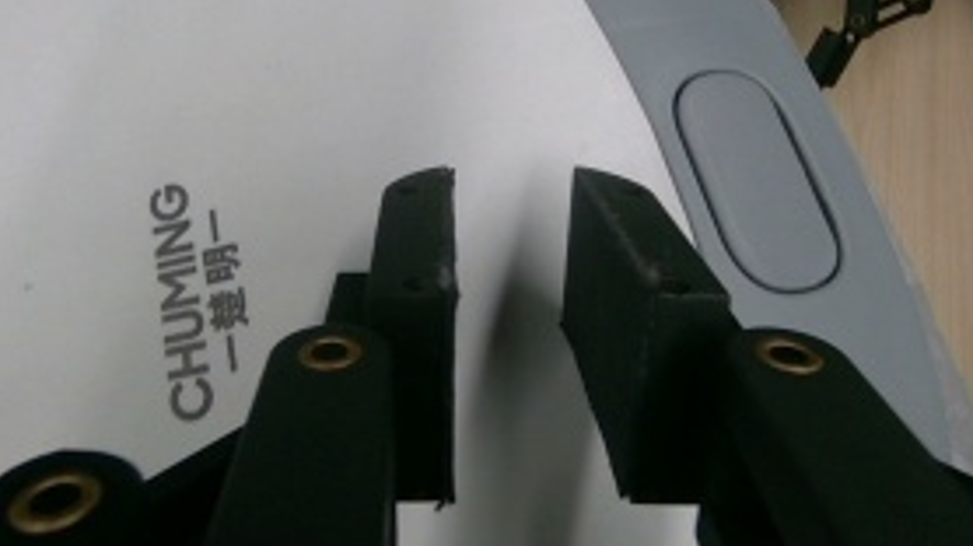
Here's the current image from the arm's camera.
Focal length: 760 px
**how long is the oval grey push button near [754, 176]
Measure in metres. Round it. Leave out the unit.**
0.04

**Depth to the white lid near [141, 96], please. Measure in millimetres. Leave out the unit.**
136

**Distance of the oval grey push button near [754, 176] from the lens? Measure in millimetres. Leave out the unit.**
129

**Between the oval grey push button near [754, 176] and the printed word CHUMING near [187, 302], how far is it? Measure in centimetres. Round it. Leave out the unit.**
10

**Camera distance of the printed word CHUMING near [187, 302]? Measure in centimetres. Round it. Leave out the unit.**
12

